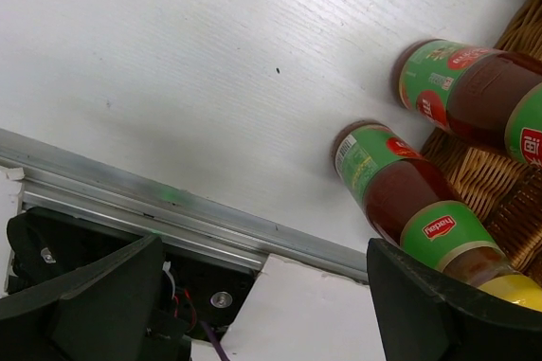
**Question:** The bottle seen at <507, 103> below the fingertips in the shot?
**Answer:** no

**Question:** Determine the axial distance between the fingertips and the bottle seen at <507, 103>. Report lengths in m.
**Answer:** 0.063 metres

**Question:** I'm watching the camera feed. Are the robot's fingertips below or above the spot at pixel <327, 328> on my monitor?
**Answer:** above

